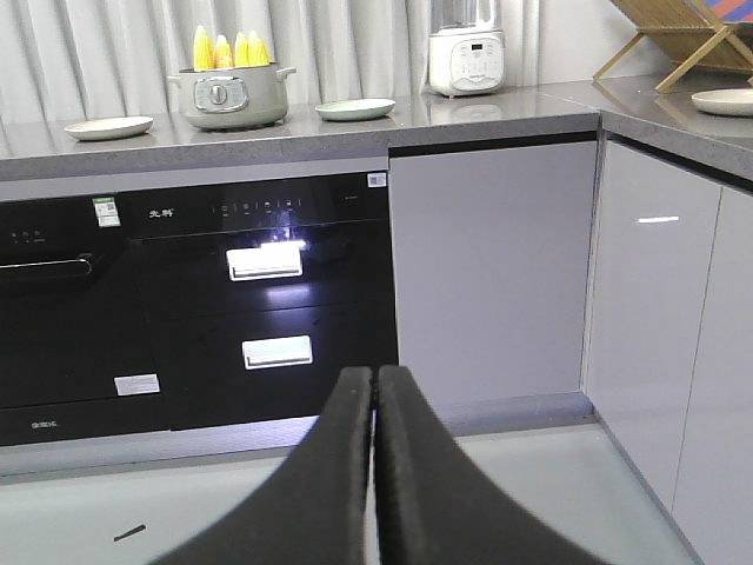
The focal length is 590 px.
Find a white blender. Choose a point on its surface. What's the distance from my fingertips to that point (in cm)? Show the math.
Where the fingertips would meet: pixel (374, 413), depth ≈ 12.0 cm
White blender: pixel (466, 40), depth ≈ 158.3 cm
Forward = object depth - fingertip depth = 158.3 - 12.0 = 146.3 cm
Right of the fingertips ≈ 24.6 cm
Down from the fingertips ≈ -63.3 cm
Distance = √(forward² + right² + down²) = √(146.3² + 24.6² + (-63.3)²) = 161.3 cm
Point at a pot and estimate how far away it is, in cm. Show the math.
Pixel: (241, 97)
Edges: (179, 102), (285, 92)
Span in pixels = √((285 - 179)² + (102 - 92)²) = 106 px
Actual span ≈ 24.3 cm
Depth = focal length × actual span / span in pixels = 590 × 24.3 / 106 = 135.3 cm
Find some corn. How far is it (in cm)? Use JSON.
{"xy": [202, 44], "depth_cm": 140.4}
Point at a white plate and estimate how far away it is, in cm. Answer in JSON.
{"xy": [98, 132], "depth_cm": 132.2}
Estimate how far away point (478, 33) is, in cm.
159.1
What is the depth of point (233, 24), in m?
1.737
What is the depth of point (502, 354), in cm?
148.3
